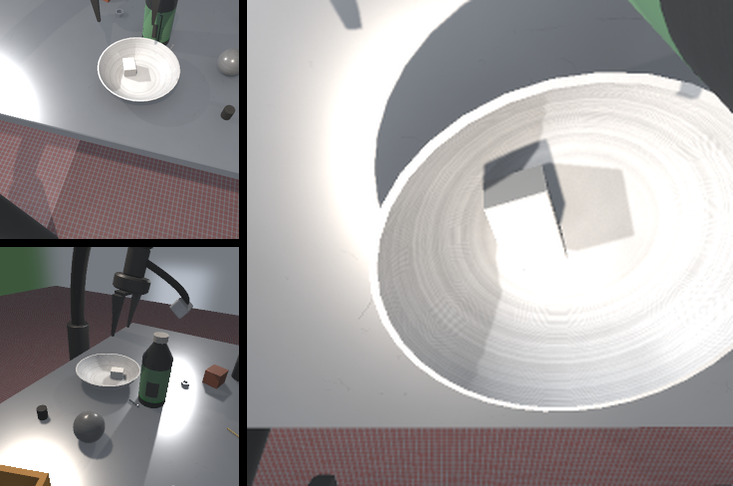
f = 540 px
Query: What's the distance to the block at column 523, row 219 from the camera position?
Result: As far as I can tell, the block at column 523, row 219 is 20.3cm from the camera.
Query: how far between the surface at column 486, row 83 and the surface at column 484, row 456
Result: The real-world distance between the surface at column 486, row 83 and the surface at column 484, row 456 is approximately 184.8cm.
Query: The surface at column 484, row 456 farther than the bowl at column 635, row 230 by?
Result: Along the optical axis, the surface at column 484, row 456 is offset behind the bowl at column 635, row 230 by 162.5cm.
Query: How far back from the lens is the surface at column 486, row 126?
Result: Seen from the camera, the surface at column 486, row 126 lies at a depth of 18.4cm.
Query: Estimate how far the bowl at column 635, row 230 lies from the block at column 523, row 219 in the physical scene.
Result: The distance from the block at column 523, row 219 to the bowl at column 635, row 230 is 6.0cm.
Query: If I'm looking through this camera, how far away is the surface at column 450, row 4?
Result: The distance between the lens and the surface at column 450, row 4 is 18.3cm.
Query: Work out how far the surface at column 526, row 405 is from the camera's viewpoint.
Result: In this image, the depth of the surface at column 526, row 405 is roughly 25.2cm.
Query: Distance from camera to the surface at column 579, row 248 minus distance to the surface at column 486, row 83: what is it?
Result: The front-to-back separation from the surface at column 486, row 83 back to the surface at column 579, row 248 is 4.1cm.
